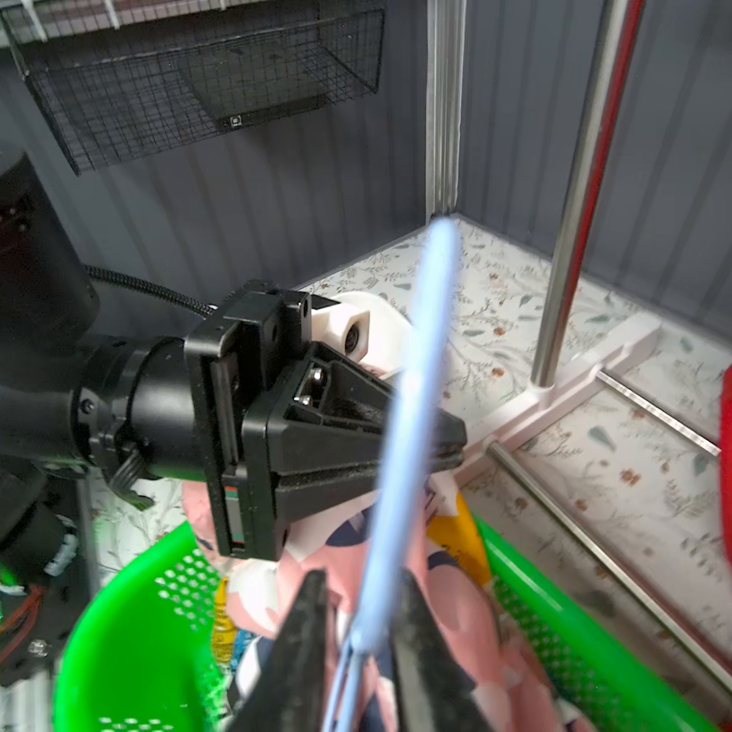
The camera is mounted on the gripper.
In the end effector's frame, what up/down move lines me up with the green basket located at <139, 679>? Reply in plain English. The up/down offset of the green basket located at <139, 679> from the tool axis, in the end effector's frame, is 22.1 cm down.
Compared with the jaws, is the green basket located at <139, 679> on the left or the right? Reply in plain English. The green basket located at <139, 679> lies to the gripper's left.
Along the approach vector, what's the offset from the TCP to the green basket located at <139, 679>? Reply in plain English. The fingertips would come level with the green basket located at <139, 679> after a forward move of 9.6 cm.
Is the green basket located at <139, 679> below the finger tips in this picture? Yes.
